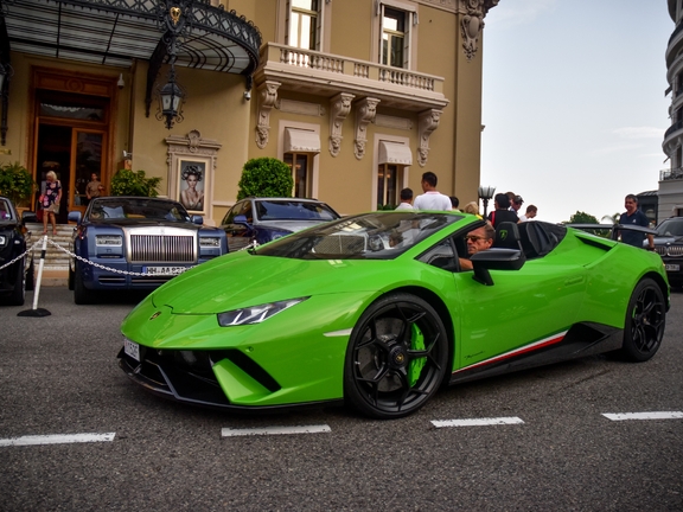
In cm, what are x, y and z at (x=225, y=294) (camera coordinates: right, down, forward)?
(-63, 21, 349)

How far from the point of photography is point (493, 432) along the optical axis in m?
3.38

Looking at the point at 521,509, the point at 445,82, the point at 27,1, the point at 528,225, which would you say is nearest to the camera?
the point at 521,509

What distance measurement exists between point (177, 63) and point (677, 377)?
15117 millimetres

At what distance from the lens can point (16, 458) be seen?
279 centimetres

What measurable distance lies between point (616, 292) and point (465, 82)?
19981 mm

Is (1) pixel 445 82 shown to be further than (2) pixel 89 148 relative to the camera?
Yes

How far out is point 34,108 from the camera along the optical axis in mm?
16784

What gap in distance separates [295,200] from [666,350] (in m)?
6.63

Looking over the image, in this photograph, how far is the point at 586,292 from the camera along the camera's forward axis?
15.0ft

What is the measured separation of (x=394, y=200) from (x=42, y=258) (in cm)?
1632

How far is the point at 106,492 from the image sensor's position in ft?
8.12

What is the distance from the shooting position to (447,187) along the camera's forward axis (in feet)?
77.1

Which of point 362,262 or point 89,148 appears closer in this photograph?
point 362,262

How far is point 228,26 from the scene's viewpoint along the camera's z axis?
1446 cm

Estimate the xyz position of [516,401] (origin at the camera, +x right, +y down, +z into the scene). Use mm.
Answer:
(1087, 902, 3989)

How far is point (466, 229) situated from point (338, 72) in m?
16.9

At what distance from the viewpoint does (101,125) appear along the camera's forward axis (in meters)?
18.1

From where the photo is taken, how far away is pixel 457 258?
396 centimetres

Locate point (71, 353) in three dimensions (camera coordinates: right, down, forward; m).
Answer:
(-2.12, 0.77, 5.02)

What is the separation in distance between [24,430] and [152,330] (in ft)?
2.54

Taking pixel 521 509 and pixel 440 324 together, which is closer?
pixel 521 509

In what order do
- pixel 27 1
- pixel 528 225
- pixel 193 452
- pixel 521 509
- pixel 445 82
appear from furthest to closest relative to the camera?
pixel 445 82, pixel 27 1, pixel 528 225, pixel 193 452, pixel 521 509
